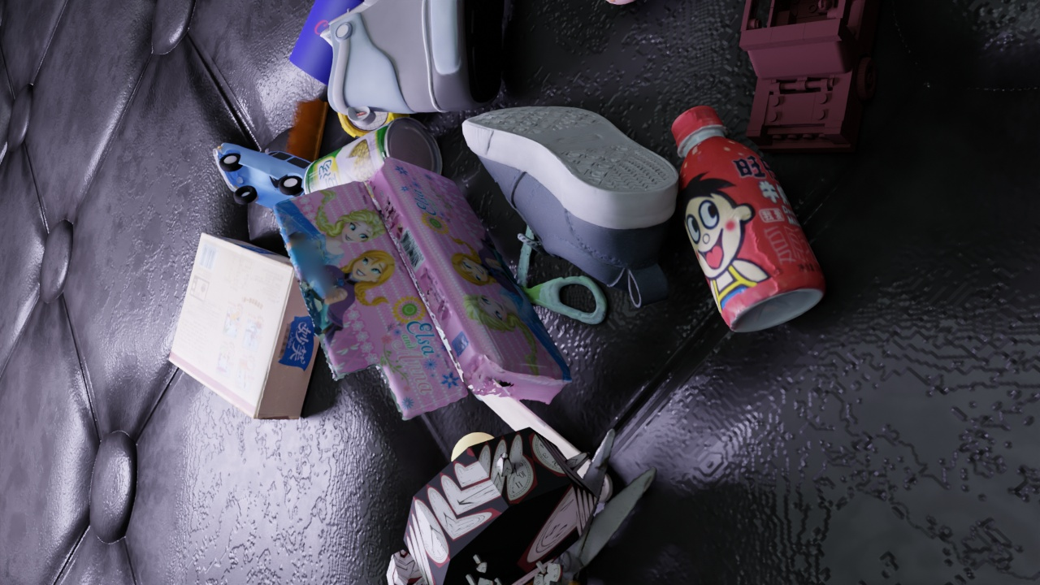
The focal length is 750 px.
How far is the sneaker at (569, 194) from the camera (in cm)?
52.1
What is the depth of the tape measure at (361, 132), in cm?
70.2
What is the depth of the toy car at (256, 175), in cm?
76.3
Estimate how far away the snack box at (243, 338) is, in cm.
79.2
